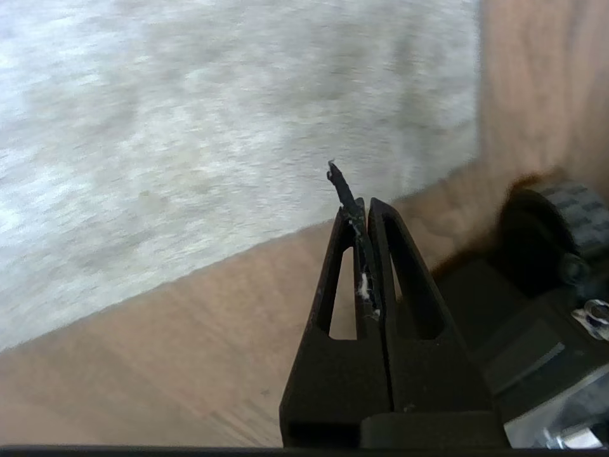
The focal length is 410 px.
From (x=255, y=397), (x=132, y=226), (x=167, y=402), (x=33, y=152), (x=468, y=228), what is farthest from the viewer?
(x=255, y=397)

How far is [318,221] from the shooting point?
0.445 meters

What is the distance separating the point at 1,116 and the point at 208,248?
0.662 ft

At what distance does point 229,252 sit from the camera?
0.449 metres

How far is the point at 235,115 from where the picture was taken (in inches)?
14.08

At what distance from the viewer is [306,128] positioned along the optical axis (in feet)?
1.242

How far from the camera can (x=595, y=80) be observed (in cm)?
43.7

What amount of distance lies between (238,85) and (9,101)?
16.7cm

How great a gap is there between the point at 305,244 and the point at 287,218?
2.22 inches

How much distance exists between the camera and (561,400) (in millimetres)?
318

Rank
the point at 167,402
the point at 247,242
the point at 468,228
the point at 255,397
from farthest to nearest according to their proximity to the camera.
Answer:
the point at 255,397
the point at 167,402
the point at 468,228
the point at 247,242

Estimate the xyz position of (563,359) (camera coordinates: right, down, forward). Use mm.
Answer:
(211, 107, 320)

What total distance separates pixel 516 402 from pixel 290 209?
0.276m

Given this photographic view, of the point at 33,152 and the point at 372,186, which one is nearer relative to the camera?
the point at 33,152

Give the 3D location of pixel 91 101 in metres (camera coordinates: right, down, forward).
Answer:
(-0.164, -0.098, 0.327)

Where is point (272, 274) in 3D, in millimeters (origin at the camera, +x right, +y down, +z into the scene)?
(-38, 54, 496)

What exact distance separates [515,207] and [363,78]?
0.853 ft

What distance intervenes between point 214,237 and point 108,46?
0.638 ft

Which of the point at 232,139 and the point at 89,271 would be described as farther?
the point at 89,271

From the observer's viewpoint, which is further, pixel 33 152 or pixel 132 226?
pixel 132 226

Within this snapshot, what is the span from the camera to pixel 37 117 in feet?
1.068

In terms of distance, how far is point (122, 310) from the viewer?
0.477m

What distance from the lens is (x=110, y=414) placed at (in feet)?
1.944
